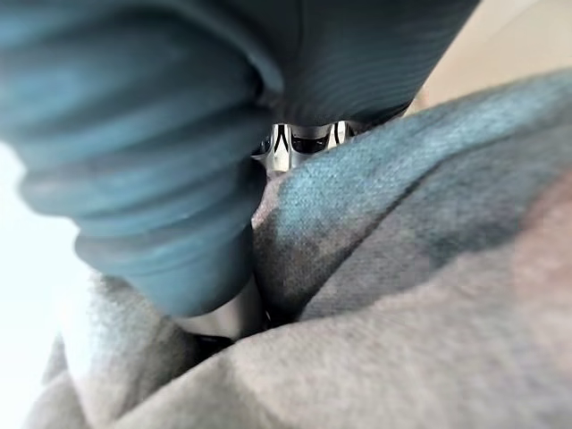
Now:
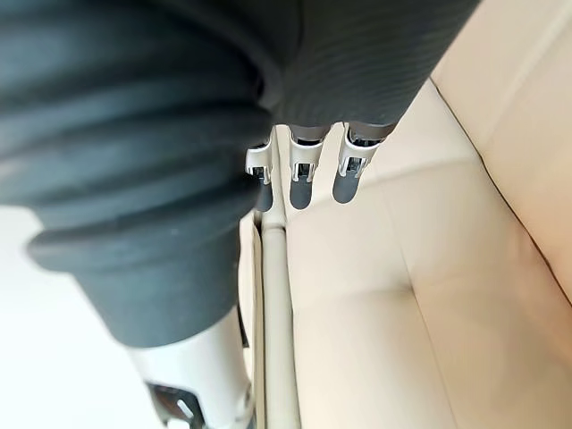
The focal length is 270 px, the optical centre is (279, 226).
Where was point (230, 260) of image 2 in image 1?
on the gripper
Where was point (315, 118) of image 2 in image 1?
on the gripper
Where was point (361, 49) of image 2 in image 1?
on the gripper
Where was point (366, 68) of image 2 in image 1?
on the gripper
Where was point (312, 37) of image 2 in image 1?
on the gripper
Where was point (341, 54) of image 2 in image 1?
on the gripper
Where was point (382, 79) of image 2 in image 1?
on the gripper
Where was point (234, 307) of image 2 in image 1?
on the gripper
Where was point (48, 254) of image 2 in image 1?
on the gripper
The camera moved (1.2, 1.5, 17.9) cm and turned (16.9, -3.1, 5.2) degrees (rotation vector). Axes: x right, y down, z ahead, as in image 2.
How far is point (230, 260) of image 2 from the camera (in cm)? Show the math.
In image 1: it moves with the camera, so can't triangulate
Depth: about 6.5 cm
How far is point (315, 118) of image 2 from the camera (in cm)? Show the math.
In image 1: it moves with the camera, so can't triangulate
Depth: about 8.7 cm
